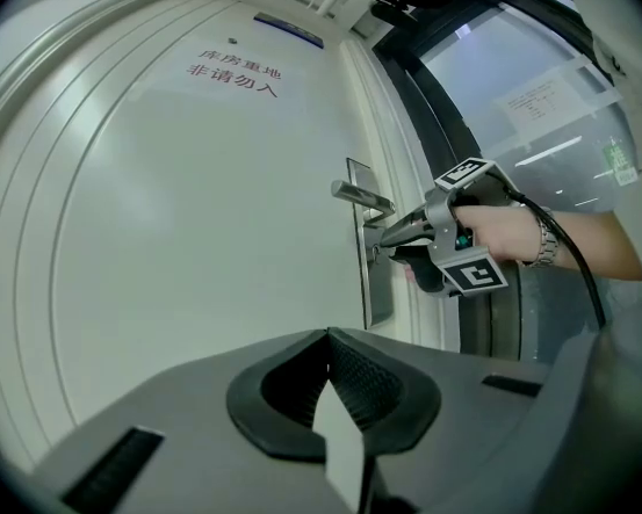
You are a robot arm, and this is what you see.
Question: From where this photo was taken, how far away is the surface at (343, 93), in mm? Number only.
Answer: 383

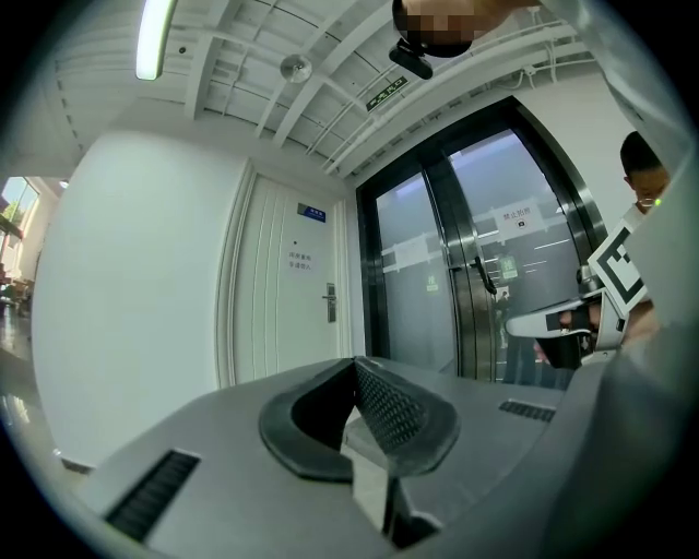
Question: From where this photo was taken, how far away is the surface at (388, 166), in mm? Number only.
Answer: 1590

